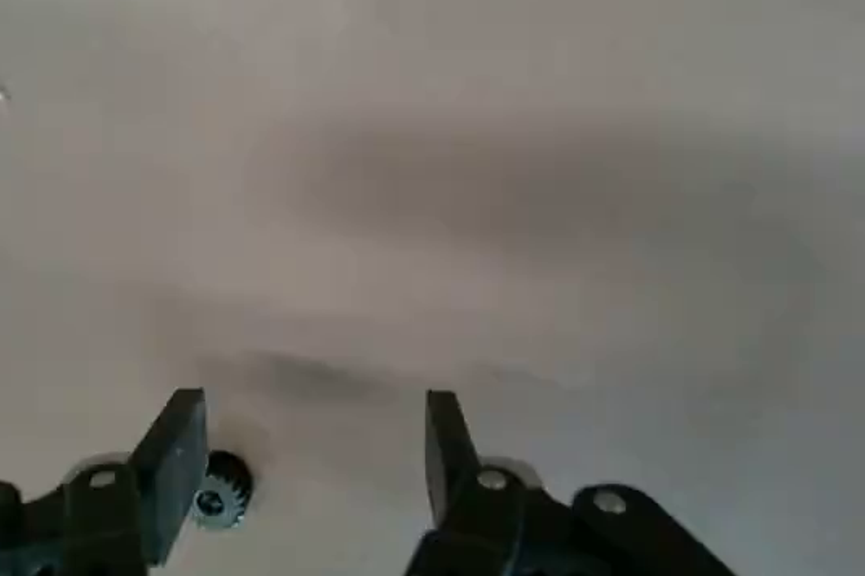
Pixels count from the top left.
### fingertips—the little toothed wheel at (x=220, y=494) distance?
around 60 mm

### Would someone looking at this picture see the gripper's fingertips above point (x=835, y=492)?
yes

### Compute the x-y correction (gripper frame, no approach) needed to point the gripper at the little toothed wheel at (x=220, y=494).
32 mm left, then 40 mm down

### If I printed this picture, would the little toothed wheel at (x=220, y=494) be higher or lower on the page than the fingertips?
lower

